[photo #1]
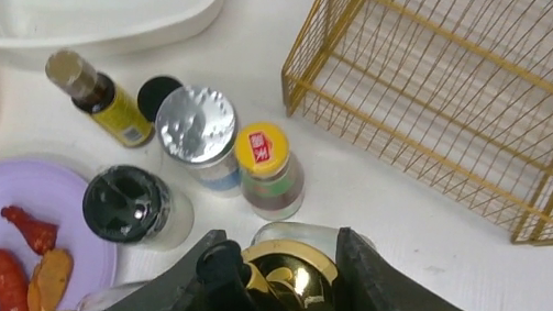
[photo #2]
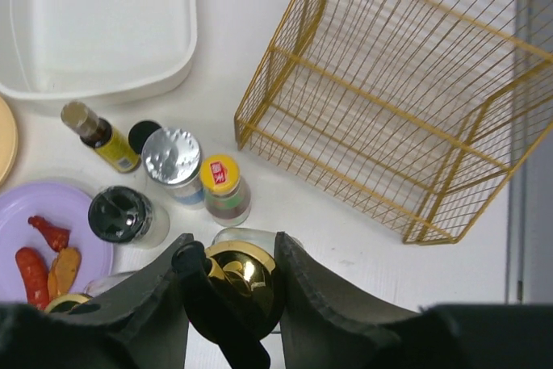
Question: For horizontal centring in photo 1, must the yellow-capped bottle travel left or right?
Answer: right

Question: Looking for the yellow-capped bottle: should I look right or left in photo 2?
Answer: left

